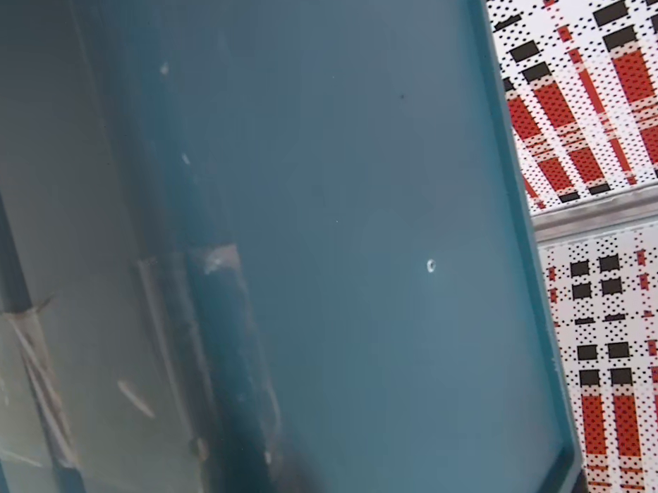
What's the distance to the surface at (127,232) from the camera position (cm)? About 7.9 cm.
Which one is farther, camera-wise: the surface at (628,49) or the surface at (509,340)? The surface at (628,49).
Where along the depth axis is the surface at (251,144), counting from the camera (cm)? About 10.2 cm.
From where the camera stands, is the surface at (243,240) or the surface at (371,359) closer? The surface at (243,240).
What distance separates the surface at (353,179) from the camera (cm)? About 12.9 cm.
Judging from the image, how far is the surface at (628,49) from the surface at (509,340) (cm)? About 40.9 cm.
